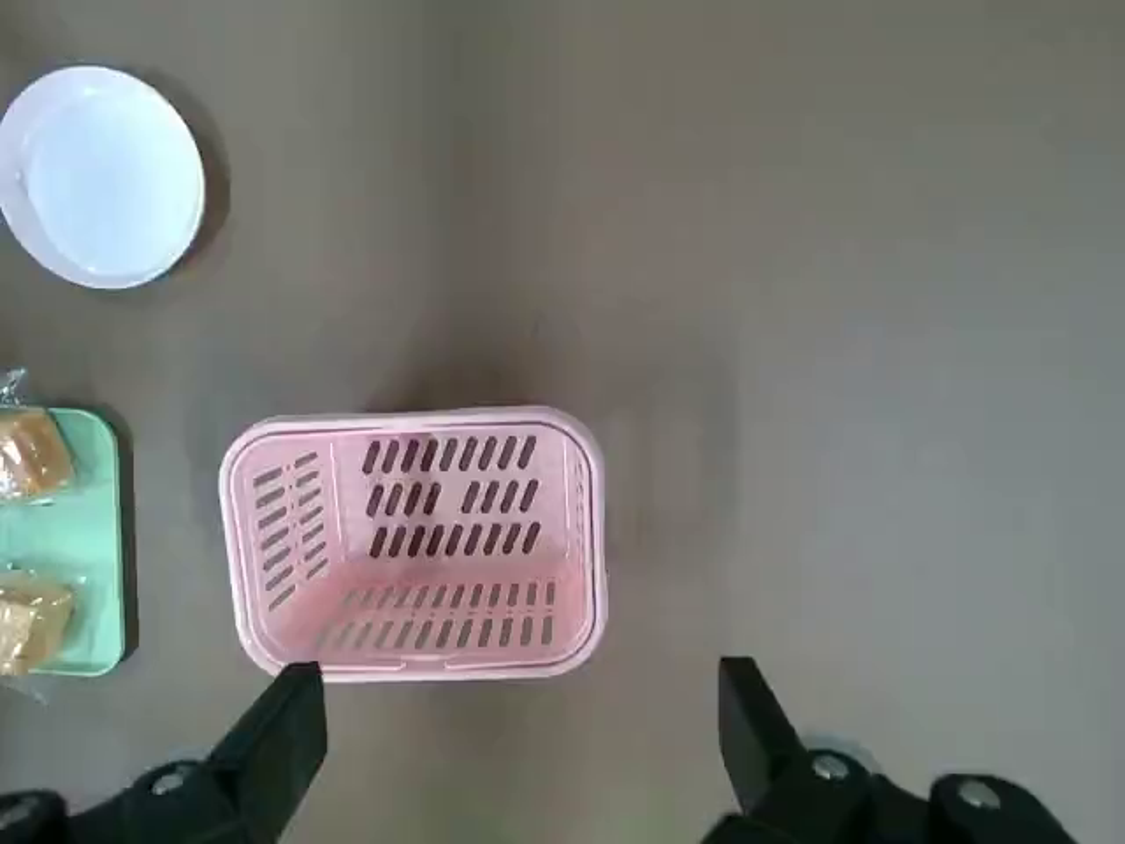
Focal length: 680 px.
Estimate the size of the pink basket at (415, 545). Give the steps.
Physical span ≈ 27.3 cm
Opposite edges: (229, 552), (601, 540)
Apparent span = √((601 - 229)² + (552 - 540)²) = 372 px
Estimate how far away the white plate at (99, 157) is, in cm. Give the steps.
Physical span ≈ 18.4 cm
Opposite edges: (101, 67), (101, 287)
Apparent span = 287 - 67 = 220 px
Distance from the camera = focal length · physical span / apparent span = 680 · 18.4 / 220 = 56.9 cm
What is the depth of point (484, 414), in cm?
46.9
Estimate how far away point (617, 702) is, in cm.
66.3
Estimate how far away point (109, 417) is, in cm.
63.8
